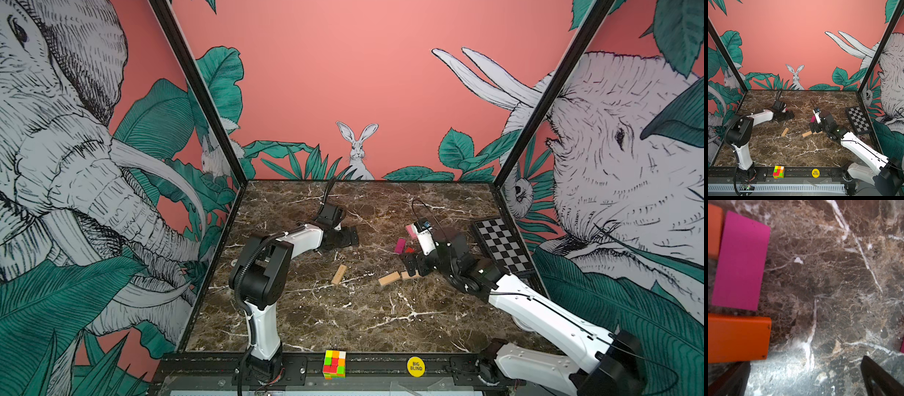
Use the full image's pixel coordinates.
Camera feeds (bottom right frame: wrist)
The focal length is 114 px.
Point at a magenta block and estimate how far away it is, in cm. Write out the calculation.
Location: (741, 261)
Edge pixels: (733, 308), (748, 218)
Size in pixels = sqrt((748 - 733)^2 + (308 - 218)^2) = 91 px
True size ≈ 5.9 cm
Depth = focal length * true size / size in pixels = 114 * 5.9 / 91 = 7.4 cm
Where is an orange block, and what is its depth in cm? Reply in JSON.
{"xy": [716, 338], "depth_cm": 7.5}
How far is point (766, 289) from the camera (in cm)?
10.1
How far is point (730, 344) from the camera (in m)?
0.08
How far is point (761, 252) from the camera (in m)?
0.08
